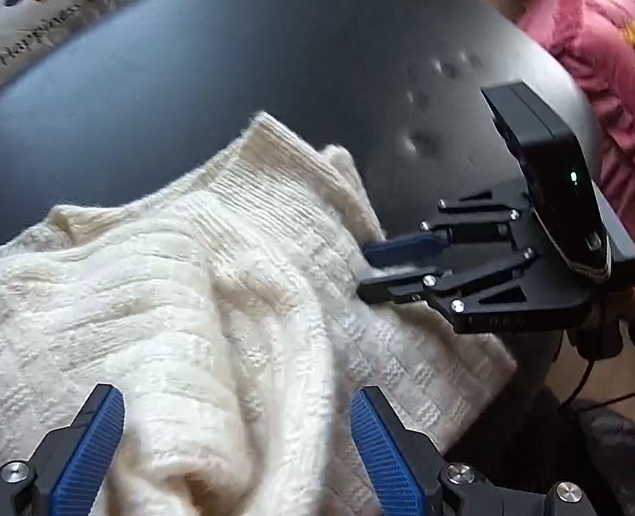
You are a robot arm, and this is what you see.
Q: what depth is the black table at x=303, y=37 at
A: 373 millimetres
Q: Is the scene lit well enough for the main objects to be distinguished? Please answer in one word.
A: Yes
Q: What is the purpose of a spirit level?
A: A spirit level is used to check whether a surface is horizontal or vertical.
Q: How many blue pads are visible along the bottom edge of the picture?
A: Two blue pads.
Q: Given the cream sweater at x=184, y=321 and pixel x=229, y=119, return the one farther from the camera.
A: pixel x=229, y=119
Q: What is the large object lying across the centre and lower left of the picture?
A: It is a cream-coloured knitted garment.
